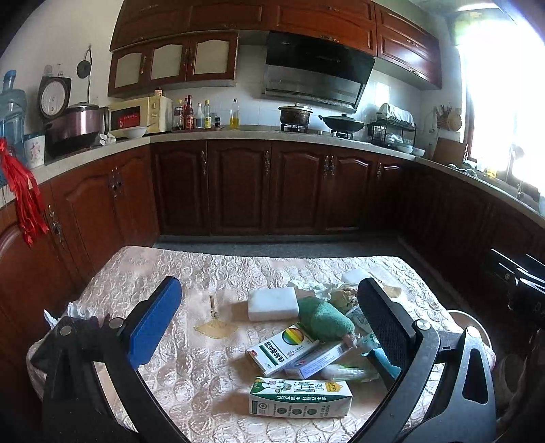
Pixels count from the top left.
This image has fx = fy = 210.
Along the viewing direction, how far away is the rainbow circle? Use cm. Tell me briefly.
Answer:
28.9 cm, roughly.
